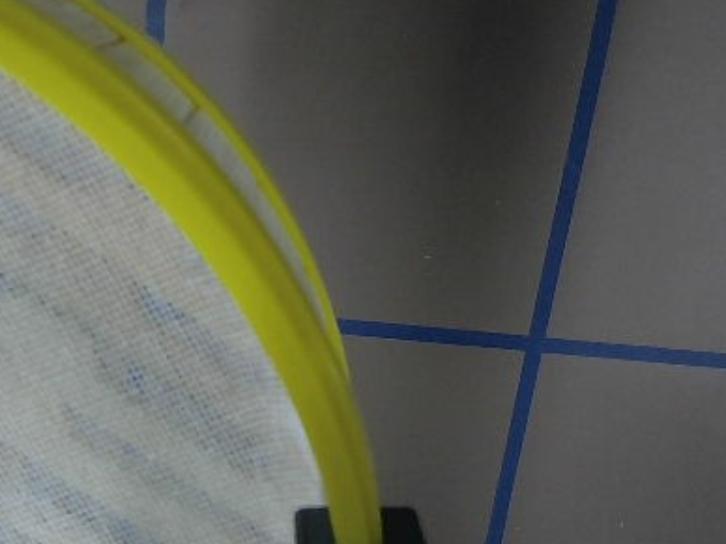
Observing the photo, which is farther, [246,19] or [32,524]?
[246,19]

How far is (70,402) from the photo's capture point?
0.531 ft

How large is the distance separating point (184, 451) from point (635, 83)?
393 mm

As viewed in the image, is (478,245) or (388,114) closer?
(388,114)

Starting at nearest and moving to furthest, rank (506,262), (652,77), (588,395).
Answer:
(652,77)
(506,262)
(588,395)

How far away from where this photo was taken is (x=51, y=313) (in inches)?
6.08

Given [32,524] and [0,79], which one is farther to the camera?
[32,524]

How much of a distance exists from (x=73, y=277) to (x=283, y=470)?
0.05 metres

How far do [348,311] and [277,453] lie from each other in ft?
1.19

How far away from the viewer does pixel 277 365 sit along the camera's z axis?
0.12 m

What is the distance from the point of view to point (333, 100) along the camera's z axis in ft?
1.56

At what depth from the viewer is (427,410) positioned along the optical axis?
0.55 metres

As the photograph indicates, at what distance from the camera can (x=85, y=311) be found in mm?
153

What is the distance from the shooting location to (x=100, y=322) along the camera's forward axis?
0.504 feet

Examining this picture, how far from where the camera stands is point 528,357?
53.9 cm

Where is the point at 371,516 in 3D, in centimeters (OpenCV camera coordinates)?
(0.1, 3.7, 13.4)

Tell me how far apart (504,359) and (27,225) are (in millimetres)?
421

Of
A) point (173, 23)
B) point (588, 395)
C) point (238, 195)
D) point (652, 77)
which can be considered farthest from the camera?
point (588, 395)

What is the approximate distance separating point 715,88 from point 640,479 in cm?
24.8

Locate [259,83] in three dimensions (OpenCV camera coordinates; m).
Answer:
(-0.056, -0.103, 0.468)

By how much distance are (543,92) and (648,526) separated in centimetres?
29.6

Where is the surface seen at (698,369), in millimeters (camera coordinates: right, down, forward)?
(203, 59, 549)

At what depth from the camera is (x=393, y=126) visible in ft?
1.58
